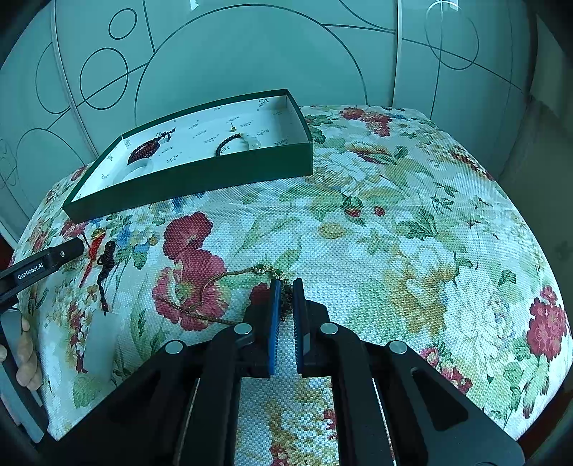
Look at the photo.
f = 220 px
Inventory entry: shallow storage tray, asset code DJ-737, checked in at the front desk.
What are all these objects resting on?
A table with a floral-patterned cover.
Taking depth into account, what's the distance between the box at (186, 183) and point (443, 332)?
24.1 centimetres
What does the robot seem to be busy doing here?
Apparently picking up small jewelry-like items.
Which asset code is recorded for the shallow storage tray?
The recorded asset code is DJ-737.
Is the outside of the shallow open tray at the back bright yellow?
No, it's dark green.
